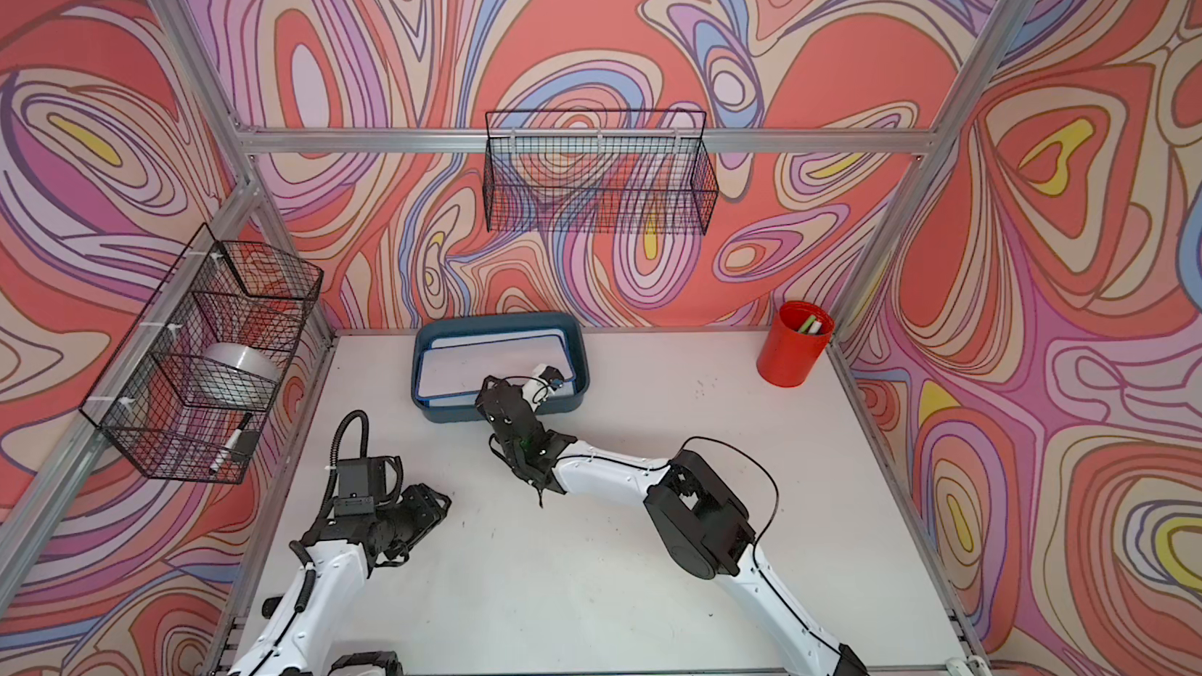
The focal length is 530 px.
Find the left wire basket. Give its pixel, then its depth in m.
(194, 378), 0.716 m
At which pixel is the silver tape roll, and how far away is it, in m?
(252, 372), 0.710 m
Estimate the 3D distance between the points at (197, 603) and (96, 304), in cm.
47.3
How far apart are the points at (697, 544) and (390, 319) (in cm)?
91.3
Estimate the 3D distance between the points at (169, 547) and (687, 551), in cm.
73.2
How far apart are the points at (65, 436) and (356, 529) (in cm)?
34.3
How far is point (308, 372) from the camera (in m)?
1.203
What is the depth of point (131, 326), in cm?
65.3
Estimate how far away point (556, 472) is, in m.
0.745
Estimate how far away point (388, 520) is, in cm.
71.7
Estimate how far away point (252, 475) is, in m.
0.984
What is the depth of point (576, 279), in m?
1.173
